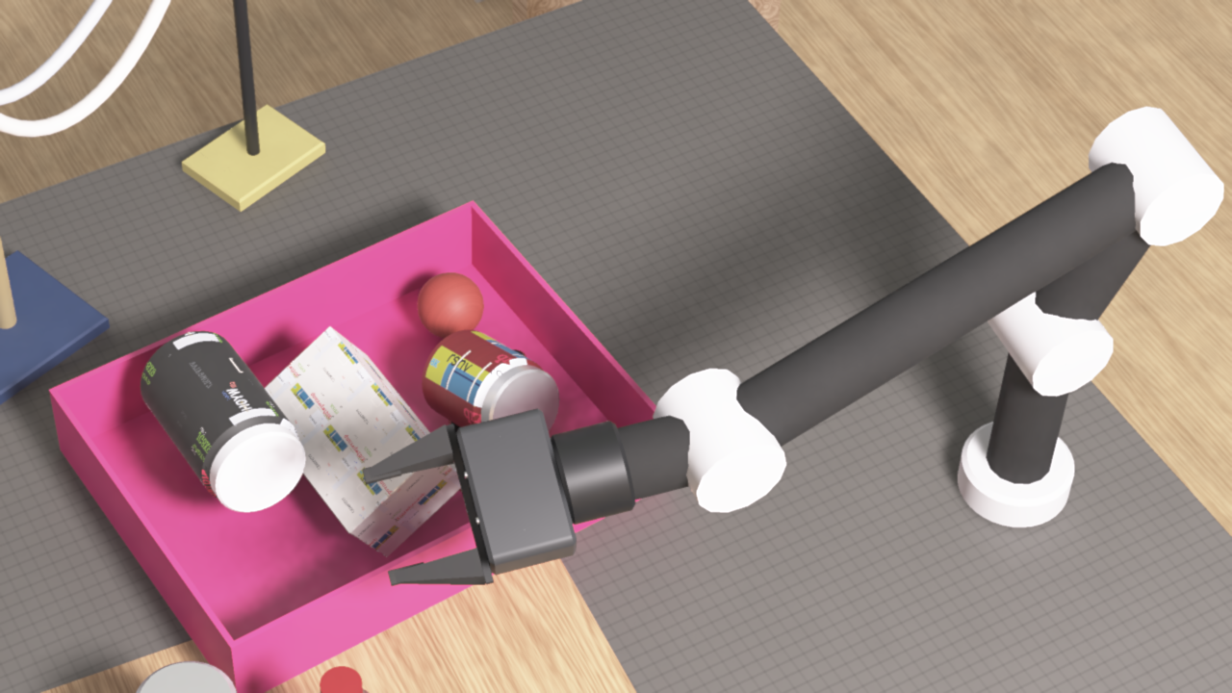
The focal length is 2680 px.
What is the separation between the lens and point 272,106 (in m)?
3.748

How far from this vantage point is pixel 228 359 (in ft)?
6.942

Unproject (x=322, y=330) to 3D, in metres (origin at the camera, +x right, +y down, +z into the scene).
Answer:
(-0.250, -0.014, 2.287)

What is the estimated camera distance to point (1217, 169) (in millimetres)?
3729

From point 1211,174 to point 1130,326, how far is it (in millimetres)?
1607

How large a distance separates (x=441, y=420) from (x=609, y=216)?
0.284 metres

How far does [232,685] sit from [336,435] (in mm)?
268

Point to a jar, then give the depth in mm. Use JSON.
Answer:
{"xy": [485, 381], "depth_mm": 2127}

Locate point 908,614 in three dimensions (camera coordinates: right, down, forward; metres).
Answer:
(0.231, 0.212, 2.114)

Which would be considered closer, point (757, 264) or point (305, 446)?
point (305, 446)

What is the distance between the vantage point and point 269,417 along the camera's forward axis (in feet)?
6.769

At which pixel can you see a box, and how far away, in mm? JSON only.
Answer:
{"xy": [356, 436], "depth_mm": 2108}

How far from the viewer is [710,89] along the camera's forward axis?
2515 millimetres

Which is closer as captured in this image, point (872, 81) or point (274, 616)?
point (274, 616)

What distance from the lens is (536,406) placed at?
7.031 feet

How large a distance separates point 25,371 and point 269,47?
1659 mm

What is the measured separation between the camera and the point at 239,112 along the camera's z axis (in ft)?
12.264

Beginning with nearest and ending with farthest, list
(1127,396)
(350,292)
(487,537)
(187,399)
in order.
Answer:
(487,537) → (187,399) → (350,292) → (1127,396)

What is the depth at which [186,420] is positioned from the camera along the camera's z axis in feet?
6.818
